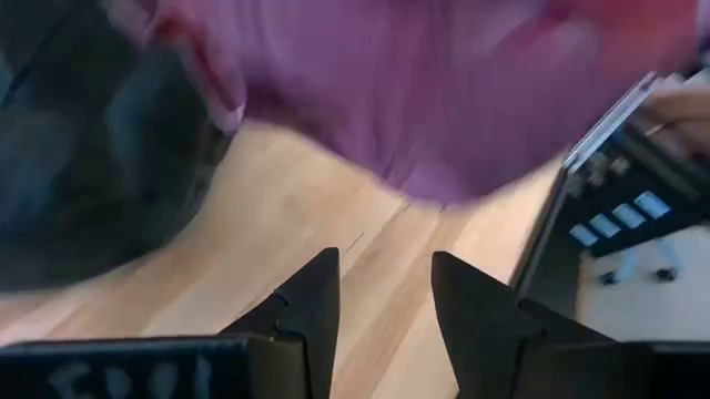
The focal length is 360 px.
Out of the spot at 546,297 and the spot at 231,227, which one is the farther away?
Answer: spot at 546,297
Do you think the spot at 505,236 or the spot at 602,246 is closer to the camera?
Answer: spot at 505,236
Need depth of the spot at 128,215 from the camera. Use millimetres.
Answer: 213
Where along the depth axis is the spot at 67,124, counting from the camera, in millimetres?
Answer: 183
